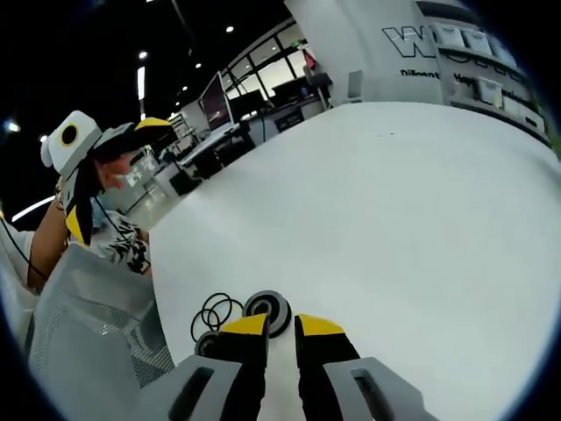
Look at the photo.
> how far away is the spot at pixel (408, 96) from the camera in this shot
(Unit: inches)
43.6in
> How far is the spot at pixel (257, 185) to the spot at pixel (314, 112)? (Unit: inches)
86.7in
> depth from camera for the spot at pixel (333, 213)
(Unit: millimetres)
233mm
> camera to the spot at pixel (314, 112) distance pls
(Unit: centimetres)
206.9cm
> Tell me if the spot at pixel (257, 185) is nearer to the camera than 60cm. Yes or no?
Yes
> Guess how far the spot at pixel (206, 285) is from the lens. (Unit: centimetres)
21.7cm
